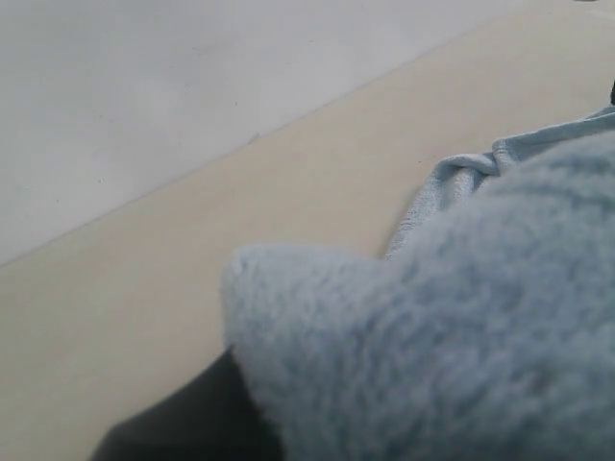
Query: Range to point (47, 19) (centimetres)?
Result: The camera sees point (47, 19) at a depth of 50.9 centimetres.
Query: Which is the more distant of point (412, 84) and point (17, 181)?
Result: Of the two, point (412, 84) and point (17, 181), the farther is point (412, 84).
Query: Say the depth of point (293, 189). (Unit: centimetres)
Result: Judging by eye, point (293, 189) is 58.9 centimetres from the camera.
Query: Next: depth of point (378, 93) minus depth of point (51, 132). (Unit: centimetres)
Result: The distance from the camera to point (378, 93) exceeds that to point (51, 132) by 19.7 centimetres.
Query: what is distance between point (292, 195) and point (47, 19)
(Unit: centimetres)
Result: The actual distance between point (292, 195) and point (47, 19) is close to 32.6 centimetres.
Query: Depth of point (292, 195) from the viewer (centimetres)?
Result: The distance from the camera to point (292, 195) comes out to 58.0 centimetres.
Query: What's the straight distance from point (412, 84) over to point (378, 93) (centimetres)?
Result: The 3D distance between point (412, 84) and point (378, 93) comes to 5.6 centimetres.
